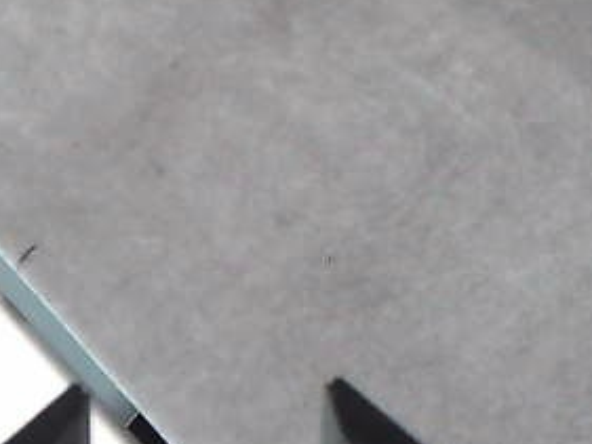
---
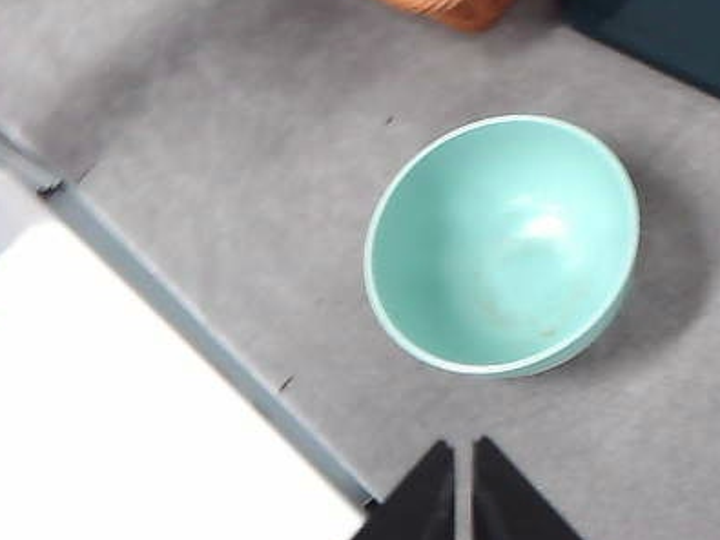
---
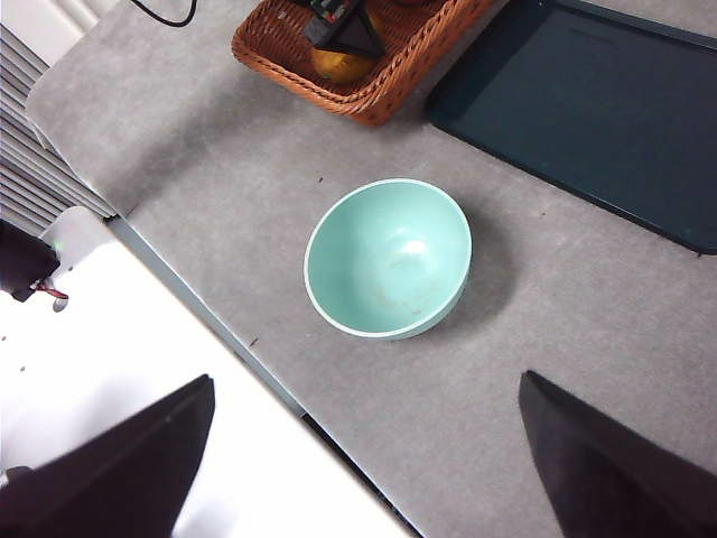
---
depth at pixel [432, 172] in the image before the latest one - 15.4 inches
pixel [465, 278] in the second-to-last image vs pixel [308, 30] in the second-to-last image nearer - Pixel [465, 278] in the second-to-last image
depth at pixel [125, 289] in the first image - 13.0 inches
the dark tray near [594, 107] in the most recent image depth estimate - 15.7 inches
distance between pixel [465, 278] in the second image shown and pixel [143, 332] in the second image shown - 7.5 inches
